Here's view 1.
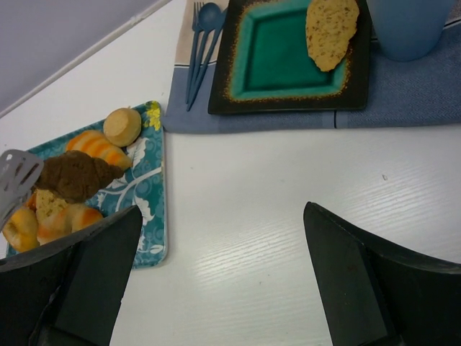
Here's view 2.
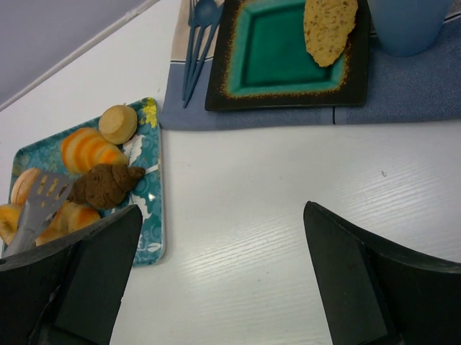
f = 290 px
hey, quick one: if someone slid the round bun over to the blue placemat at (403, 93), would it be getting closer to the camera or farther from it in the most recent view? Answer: closer
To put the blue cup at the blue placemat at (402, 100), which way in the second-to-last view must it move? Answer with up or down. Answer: down
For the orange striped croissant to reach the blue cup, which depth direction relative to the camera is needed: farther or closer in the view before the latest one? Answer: closer
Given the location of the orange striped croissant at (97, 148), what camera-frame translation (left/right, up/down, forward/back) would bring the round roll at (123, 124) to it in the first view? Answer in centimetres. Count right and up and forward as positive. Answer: -4.7, -3.8, 1.0
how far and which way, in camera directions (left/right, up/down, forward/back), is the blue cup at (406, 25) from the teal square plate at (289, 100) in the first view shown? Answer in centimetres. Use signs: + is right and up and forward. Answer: 9.4, 4.8, -9.1
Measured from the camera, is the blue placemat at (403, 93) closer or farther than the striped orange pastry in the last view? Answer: closer
